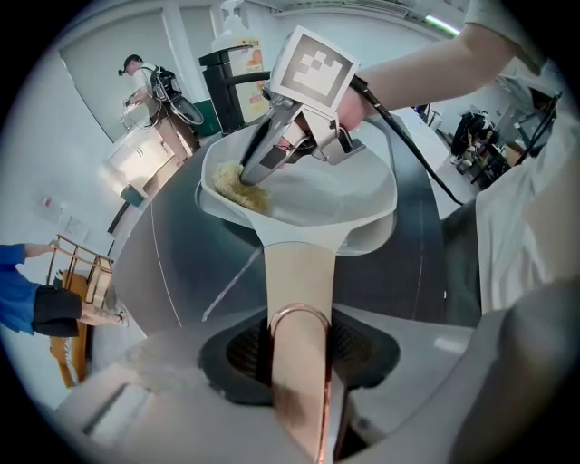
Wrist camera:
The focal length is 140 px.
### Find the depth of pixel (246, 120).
26.5 centimetres

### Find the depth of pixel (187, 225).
15.8 centimetres

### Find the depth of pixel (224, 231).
15.1 centimetres

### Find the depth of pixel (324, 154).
15.7 centimetres

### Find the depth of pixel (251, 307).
11.5 centimetres

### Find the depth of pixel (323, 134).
13.1 centimetres

